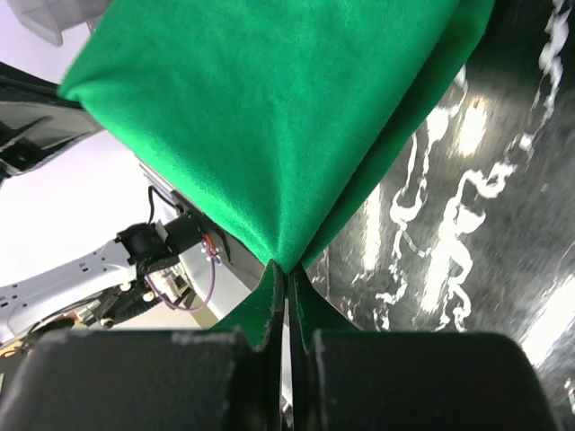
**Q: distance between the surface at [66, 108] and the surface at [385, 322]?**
It's about 316 millimetres.

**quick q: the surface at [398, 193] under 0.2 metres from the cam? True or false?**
false

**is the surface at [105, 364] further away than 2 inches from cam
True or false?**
false

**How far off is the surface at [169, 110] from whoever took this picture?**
That's 191 millimetres.

